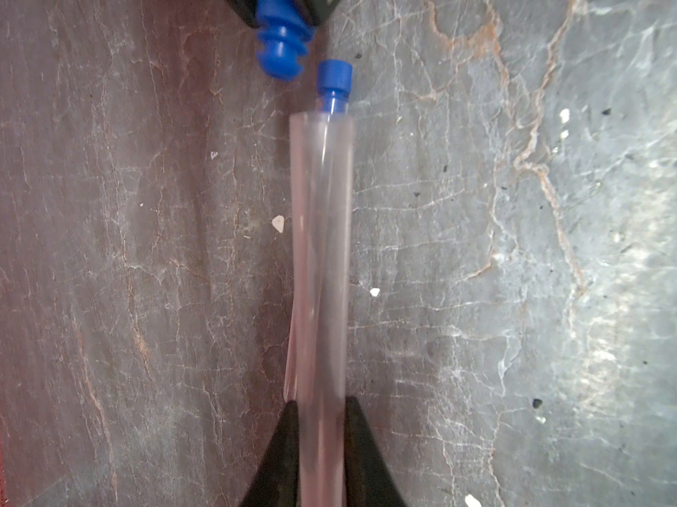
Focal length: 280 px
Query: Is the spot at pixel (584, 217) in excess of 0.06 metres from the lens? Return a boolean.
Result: True
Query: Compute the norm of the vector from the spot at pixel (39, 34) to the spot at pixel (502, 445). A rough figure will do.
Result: ~0.42 metres.
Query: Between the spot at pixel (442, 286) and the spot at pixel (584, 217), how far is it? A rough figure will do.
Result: ~0.05 metres.
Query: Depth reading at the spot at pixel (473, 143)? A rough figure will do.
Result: ~0.12 metres.
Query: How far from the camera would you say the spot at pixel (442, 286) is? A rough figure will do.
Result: ~0.13 metres.
